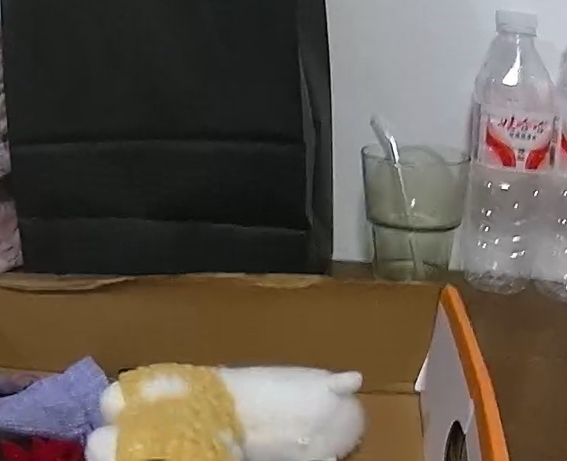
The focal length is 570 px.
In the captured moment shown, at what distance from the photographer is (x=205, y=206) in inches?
16.23

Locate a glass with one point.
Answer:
(414, 209)

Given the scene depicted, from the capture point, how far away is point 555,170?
1.308 feet

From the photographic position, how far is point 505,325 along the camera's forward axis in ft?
1.30

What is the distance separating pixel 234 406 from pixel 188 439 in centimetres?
4.5

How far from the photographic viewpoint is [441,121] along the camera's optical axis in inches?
18.24

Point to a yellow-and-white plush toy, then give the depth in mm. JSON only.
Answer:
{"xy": [223, 423], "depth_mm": 209}

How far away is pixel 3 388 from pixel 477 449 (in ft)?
0.85

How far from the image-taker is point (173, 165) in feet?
1.34

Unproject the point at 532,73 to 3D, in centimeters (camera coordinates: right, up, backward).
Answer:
(18.9, 12.6, -39.3)

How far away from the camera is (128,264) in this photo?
0.44m

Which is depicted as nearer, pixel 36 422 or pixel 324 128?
pixel 36 422

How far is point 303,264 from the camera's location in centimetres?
40.6

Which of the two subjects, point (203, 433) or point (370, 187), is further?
point (370, 187)

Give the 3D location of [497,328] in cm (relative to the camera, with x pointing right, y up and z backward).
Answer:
(15.7, -6.6, -39.1)

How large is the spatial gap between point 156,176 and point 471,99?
26.2 cm

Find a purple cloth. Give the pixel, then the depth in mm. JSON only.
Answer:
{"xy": [55, 400], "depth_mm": 279}

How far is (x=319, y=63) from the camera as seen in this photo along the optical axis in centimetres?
41.7

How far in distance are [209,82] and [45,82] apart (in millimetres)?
140

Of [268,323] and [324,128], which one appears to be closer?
[268,323]
